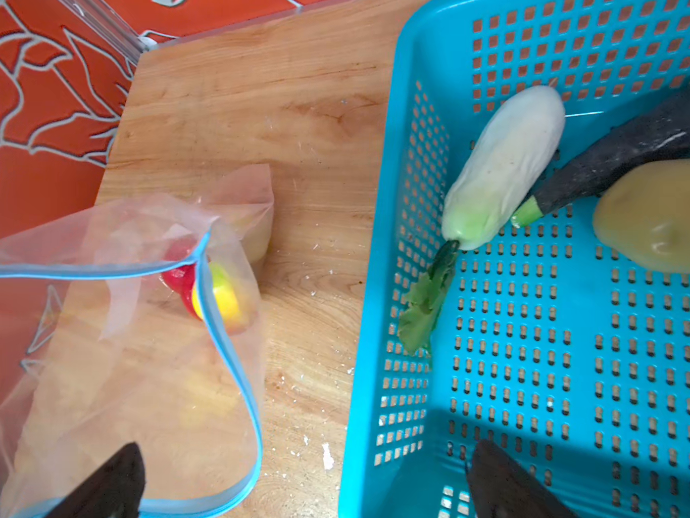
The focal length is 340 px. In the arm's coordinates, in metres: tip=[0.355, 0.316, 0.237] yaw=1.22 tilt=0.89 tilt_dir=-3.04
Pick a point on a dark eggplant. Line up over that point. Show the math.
Dark eggplant: pixel (664, 134)
Spot straight below the gripper: (425, 406)
Error right in the picture ≈ 0.171 m
Error up in the picture ≈ 0.163 m
Picture right, in the arm's axes = (cos(yaw), sin(yaw)) = (cos(1.22), sin(1.22)) = (0.344, 0.939)
Picture up, in the arm's axes = (-sin(yaw), cos(yaw)) = (-0.939, 0.344)
Move = error right × picture right + error up × picture up = 0.171 × (0.344, 0.939) + 0.163 × (-0.939, 0.344) = (-0.094, 0.217) m
New position = tip + move = (0.355, 0.316) + (-0.094, 0.217) = (0.261, 0.533) m
Distance to move = √((-0.094)² + 0.217²) = 0.236 m
Lined up to begin with (within 0.02 m)? 0.236 ≥ 0.02, so no
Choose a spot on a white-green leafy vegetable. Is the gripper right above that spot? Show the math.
White-green leafy vegetable: pixel (502, 165)
Spot straight below the gripper: (425, 406)
Error right in the picture ≈ 0.077 m
Error up in the picture ≈ 0.160 m
Picture right, in the arm's axes = (cos(yaw), sin(yaw)) = (cos(1.22), sin(1.22)) = (0.344, 0.939)
Picture up, in the arm's axes = (-sin(yaw), cos(yaw)) = (-0.939, 0.344)
Move = error right × picture right + error up × picture up = 0.077 × (0.344, 0.939) + 0.160 × (-0.939, 0.344) = (-0.124, 0.127) m
New position = tip + move = (0.355, 0.316) + (-0.124, 0.127) = (0.231, 0.443) m
Distance to move = √((-0.124)² + 0.127²) = 0.177 m
Lined up (within 0.02 m)? 0.177 ≥ 0.02, so no
